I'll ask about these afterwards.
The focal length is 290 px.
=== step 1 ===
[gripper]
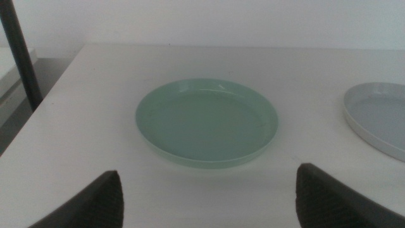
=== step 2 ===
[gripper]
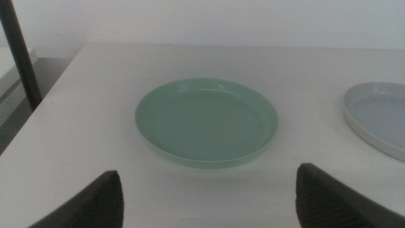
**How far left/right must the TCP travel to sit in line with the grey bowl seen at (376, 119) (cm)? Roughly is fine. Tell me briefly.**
Around 24 cm to the right.

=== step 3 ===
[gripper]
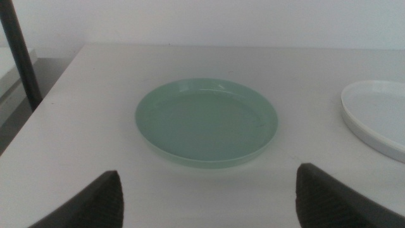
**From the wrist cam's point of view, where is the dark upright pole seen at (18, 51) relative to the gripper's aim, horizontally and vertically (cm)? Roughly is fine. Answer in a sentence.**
Jog 23 cm to the left and 1 cm up.

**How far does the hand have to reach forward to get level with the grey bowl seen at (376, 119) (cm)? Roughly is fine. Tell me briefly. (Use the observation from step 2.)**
26 cm or so.

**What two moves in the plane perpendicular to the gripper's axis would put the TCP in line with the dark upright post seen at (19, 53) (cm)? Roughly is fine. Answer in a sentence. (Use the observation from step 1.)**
You'd go 23 cm to the left and 1 cm up.

